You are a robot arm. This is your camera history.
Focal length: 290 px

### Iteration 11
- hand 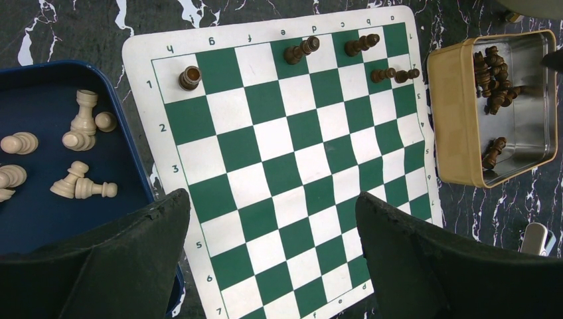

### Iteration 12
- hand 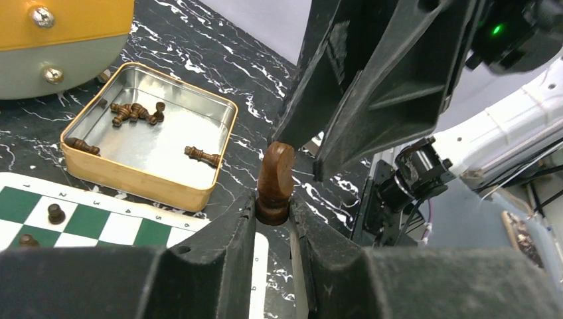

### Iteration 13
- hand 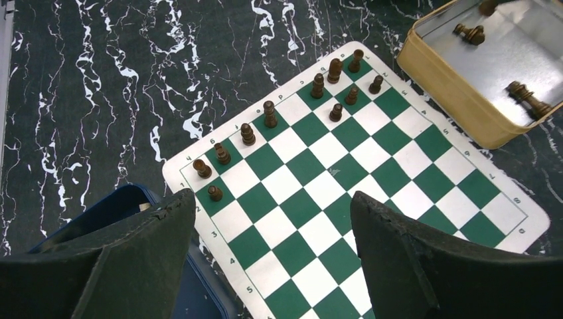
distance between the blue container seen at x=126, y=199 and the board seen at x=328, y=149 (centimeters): 24.5
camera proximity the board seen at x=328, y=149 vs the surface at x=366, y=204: surface at x=366, y=204
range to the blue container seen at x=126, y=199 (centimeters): 31.9
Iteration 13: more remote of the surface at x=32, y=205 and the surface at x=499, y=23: surface at x=499, y=23
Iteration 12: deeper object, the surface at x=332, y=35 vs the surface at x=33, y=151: surface at x=33, y=151
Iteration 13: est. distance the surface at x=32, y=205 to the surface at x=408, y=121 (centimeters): 48.9
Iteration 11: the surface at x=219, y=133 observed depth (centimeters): 26.6
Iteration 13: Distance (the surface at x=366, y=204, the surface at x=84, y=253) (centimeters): 10.1
